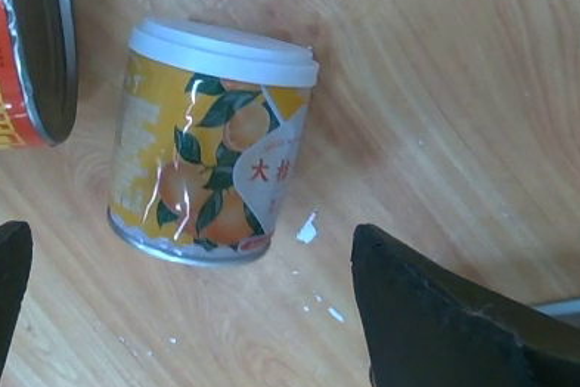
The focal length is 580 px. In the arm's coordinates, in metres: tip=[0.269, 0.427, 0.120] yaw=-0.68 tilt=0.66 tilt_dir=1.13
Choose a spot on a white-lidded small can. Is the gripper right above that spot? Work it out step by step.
White-lidded small can: pixel (205, 145)
Going straight down, the gripper lands at: (215, 195)
Offset right in the picture ~ -0.003 m
Offset up in the picture ~ 0.017 m
Picture right, in the arm's axes = (cos(yaw), sin(yaw)) = (cos(-0.68), sin(-0.68)) = (0.778, -0.629)
Picture up, in the arm's axes = (-sin(yaw), cos(yaw)) = (0.629, 0.778)
Move = offset right * picture right + offset up * picture up = -0.003 * (0.778, -0.629) + 0.017 * (0.629, 0.778) = (0.008, 0.015) m
New position = tip + move = (0.269, 0.427) + (0.008, 0.015) = (0.277, 0.442) m
Length of the move = sqrt(0.008**2 + 0.015**2) = 0.017 m
Lined up (within 0.02 m)? 0.017 < 0.02, so yes
